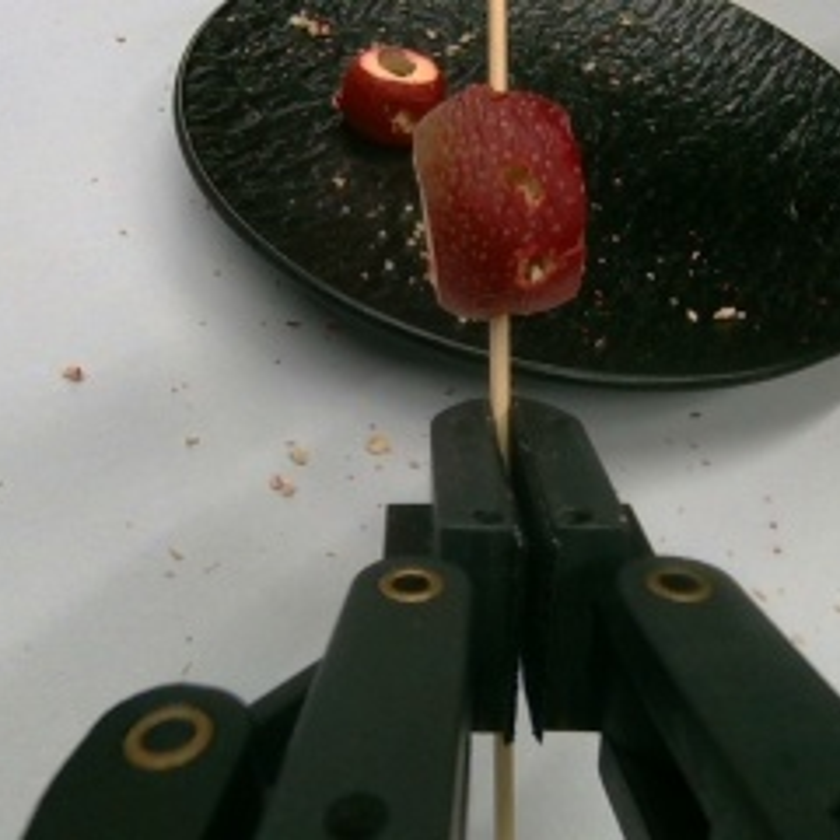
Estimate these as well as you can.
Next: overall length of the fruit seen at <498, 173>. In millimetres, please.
24 mm
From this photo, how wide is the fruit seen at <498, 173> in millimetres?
17 mm
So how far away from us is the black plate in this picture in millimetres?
217 mm
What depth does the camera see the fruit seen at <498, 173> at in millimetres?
77 mm
